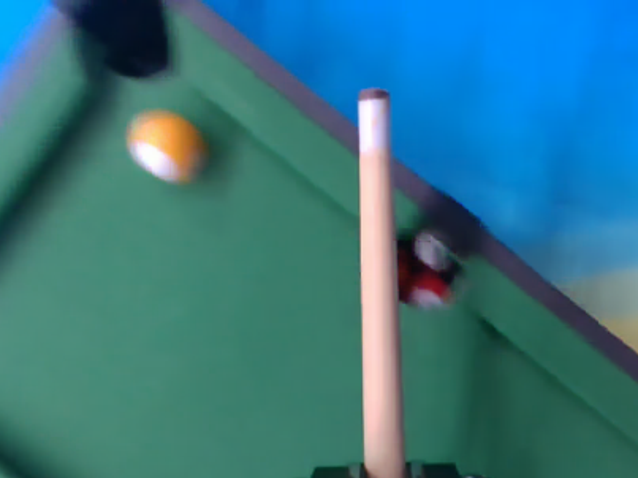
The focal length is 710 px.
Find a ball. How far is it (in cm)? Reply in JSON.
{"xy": [167, 143], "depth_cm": 27.7}
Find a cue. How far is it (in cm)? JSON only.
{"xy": [379, 285], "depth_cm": 17.7}
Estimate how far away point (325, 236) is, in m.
0.301
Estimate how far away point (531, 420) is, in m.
0.307
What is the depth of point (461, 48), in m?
0.351
